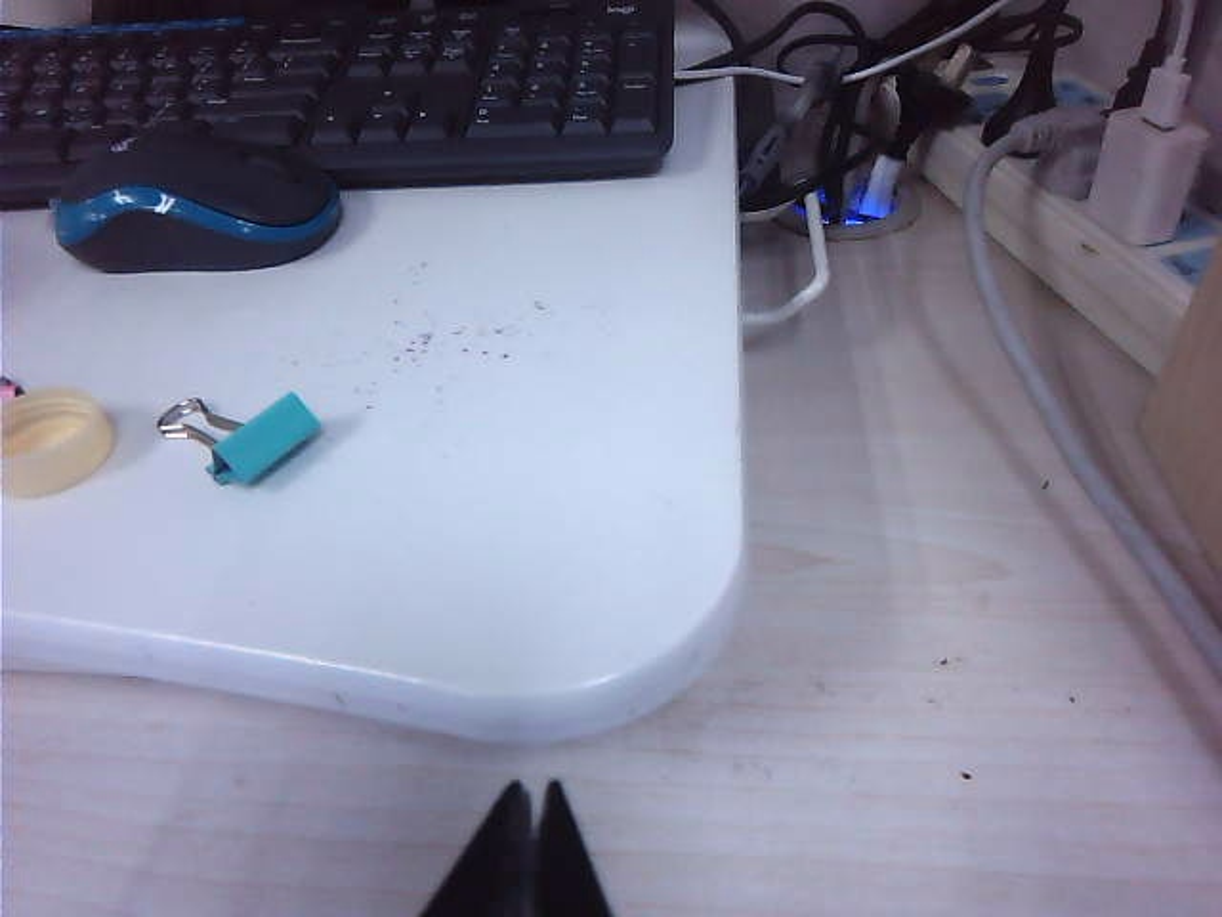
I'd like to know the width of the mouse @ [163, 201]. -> 5.0 cm
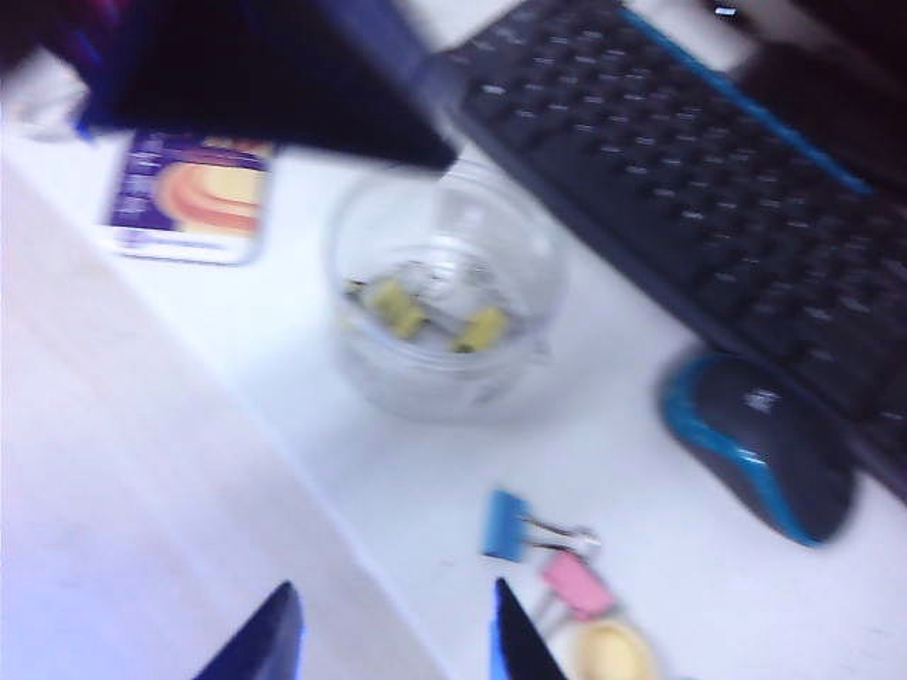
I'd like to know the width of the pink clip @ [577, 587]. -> 1.7 cm
